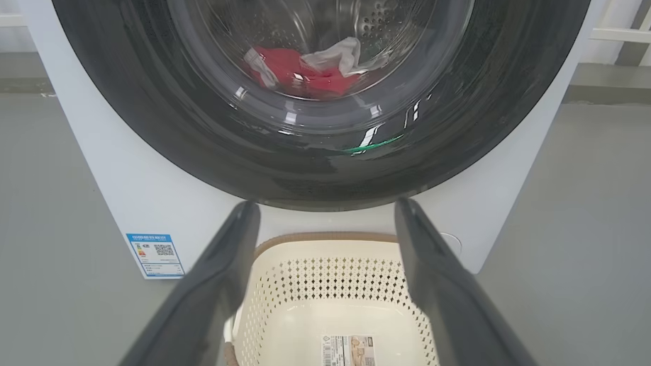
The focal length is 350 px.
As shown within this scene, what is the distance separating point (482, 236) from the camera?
1.780 feet

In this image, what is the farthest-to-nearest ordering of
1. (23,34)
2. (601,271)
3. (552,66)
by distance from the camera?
(23,34) > (601,271) > (552,66)

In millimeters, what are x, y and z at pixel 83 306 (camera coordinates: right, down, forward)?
(-376, 193, 533)

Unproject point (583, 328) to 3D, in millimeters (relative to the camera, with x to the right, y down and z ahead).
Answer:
(450, 254, 593)

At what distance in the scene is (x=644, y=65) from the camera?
123.5 cm

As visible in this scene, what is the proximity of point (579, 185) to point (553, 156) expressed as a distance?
12.3 centimetres

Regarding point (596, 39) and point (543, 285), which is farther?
point (596, 39)

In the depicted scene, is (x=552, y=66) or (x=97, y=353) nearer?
(x=552, y=66)

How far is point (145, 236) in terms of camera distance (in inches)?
19.71

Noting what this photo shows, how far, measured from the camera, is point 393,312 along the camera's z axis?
22.63 inches

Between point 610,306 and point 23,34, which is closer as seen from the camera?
point 610,306

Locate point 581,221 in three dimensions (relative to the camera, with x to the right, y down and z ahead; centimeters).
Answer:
(60.6, 9.3, 80.8)

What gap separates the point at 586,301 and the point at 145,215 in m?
0.773

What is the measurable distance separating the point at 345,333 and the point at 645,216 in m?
0.842

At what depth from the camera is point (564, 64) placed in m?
0.377

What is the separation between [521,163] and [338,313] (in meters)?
0.354

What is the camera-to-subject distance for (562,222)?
0.797 metres

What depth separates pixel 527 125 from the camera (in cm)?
41.8

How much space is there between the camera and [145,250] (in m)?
0.520

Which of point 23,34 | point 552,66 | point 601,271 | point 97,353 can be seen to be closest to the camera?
point 552,66

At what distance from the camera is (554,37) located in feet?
1.084

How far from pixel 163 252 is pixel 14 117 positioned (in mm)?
745

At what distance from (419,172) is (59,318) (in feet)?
1.854
